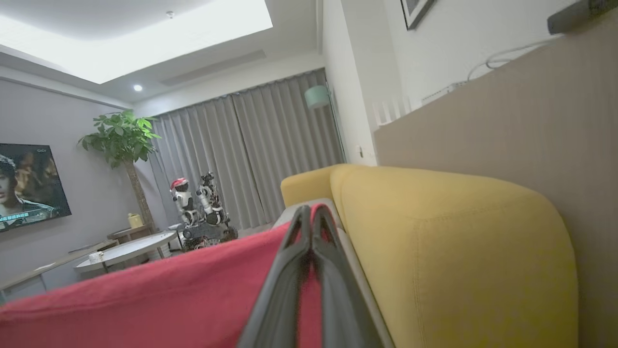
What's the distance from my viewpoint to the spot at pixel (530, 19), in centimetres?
62.7 centimetres
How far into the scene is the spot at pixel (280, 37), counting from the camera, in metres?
2.978 metres
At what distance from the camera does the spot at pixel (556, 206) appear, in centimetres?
40.9 centimetres
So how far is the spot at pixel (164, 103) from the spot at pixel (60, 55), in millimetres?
1330 millimetres
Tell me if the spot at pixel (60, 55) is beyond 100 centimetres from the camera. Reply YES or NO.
YES
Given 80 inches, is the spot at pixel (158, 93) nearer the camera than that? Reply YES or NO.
NO
